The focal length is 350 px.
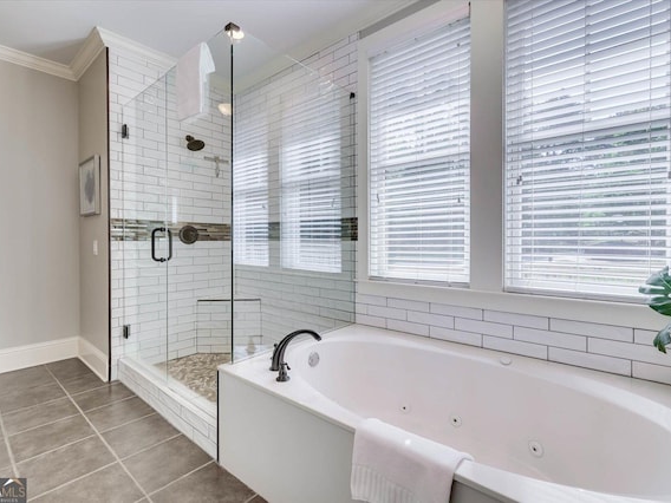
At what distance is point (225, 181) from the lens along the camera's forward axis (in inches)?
90.0

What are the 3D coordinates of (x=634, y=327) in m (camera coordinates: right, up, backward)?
(1.27, -0.32, -1.50)

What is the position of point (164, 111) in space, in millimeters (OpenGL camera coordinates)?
(-1261, 1034, -2562)

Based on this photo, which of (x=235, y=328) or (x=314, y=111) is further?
(x=314, y=111)

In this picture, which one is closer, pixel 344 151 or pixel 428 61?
pixel 428 61

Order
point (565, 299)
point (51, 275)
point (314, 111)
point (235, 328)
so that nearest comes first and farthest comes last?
point (565, 299) → point (235, 328) → point (314, 111) → point (51, 275)

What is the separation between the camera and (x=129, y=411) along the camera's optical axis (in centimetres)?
226

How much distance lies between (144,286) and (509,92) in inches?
114

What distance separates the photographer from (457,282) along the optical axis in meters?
2.02

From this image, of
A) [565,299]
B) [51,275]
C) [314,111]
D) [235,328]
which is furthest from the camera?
[51,275]

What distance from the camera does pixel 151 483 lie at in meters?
1.59

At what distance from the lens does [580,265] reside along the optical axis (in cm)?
163

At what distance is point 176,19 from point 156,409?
108 inches

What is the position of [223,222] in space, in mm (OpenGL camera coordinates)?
(-748, 194, -2331)

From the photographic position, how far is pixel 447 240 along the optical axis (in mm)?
2041

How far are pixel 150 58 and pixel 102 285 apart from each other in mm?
1981

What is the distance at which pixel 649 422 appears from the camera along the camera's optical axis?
1.24 metres

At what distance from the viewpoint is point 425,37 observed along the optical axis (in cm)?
212

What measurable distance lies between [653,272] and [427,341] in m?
1.06

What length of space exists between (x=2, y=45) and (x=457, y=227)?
380 cm

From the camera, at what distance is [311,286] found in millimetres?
2437

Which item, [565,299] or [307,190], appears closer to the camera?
[565,299]

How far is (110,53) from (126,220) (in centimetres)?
132
